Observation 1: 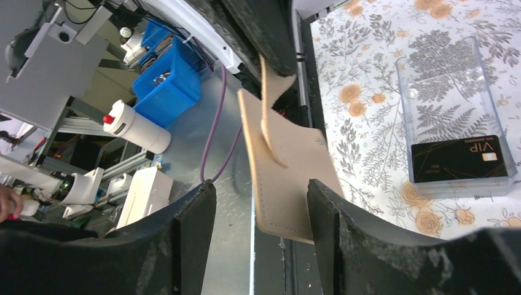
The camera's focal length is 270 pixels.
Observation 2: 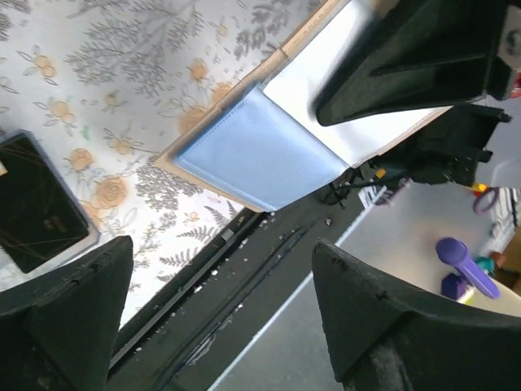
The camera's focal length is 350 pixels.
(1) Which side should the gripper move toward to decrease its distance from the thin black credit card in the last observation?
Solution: left
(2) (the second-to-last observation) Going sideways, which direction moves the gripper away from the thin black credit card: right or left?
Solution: left
